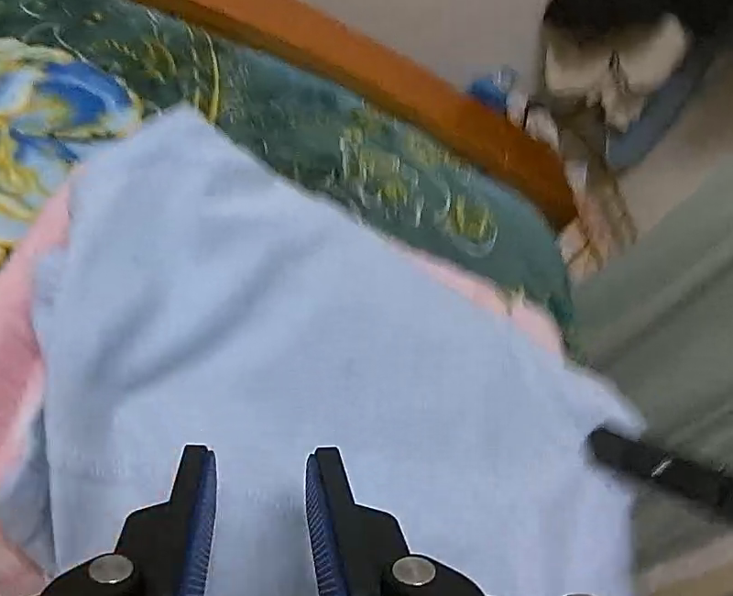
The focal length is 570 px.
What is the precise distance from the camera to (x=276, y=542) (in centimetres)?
14.4

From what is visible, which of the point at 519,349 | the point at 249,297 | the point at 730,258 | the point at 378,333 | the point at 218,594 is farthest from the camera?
the point at 730,258

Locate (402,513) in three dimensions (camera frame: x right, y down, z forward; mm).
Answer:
(14, 69, 174)

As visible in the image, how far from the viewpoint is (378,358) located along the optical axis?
0.189m

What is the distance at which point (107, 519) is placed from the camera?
125 mm

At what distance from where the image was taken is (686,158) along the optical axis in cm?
142.3

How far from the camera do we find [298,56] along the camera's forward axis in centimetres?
47.8

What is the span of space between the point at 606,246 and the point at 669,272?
0.392 meters

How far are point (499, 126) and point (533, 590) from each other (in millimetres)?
527

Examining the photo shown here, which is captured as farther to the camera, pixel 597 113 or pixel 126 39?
pixel 597 113

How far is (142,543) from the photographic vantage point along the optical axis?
0.270 feet

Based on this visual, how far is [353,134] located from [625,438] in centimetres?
31.4

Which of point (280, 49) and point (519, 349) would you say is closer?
point (519, 349)

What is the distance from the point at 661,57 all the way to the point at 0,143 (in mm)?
1529

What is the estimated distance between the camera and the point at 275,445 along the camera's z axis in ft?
0.525

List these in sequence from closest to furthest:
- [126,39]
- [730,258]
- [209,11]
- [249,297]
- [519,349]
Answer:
[249,297]
[519,349]
[126,39]
[209,11]
[730,258]

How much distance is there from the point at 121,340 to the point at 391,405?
0.091m

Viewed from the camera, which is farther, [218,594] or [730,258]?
[730,258]

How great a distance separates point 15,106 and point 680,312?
1084mm

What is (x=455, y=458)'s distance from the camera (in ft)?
0.643

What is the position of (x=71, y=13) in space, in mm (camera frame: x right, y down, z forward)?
(-222, -231, 361)

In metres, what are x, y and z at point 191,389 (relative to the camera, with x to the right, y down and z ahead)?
(-0.050, 0.026, 0.154)

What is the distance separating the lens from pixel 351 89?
0.499 metres
